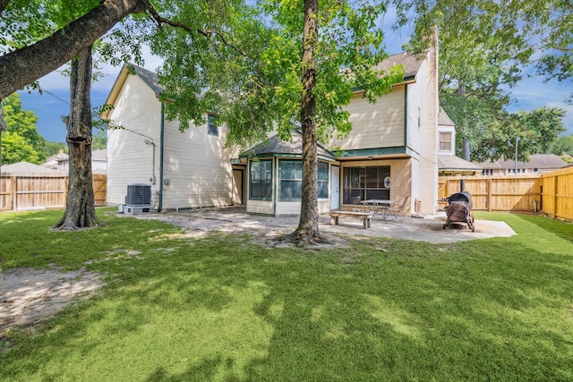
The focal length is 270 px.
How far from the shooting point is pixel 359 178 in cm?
1372

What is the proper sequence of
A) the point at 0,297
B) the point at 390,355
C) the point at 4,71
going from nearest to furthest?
1. the point at 390,355
2. the point at 4,71
3. the point at 0,297

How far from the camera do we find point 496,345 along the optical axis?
2.32 metres

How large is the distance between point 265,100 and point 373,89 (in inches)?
123

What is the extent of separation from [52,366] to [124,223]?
842 cm

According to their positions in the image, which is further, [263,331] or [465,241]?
[465,241]

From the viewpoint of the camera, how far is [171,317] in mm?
2793

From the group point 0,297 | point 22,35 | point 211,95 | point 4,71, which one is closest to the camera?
point 4,71

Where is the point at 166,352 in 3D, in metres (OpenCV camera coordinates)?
(-0.99, 1.34, 2.20)

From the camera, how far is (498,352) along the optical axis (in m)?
2.23

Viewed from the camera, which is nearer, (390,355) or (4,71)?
(390,355)

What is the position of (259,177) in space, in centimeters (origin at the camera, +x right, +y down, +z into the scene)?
(-125, -62, 1223)

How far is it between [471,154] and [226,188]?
27.6 meters

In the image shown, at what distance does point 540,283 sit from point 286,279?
366 centimetres

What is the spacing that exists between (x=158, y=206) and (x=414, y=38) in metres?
12.5

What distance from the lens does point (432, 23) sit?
288 inches

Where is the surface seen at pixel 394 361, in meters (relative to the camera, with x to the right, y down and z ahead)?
(0.85, 1.35, 2.10)

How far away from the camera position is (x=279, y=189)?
11.6 metres

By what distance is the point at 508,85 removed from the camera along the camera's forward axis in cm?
2419

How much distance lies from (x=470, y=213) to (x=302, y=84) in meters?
7.15

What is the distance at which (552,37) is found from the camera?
7.16 m

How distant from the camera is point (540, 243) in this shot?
650cm

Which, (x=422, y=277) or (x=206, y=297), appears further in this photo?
(x=422, y=277)
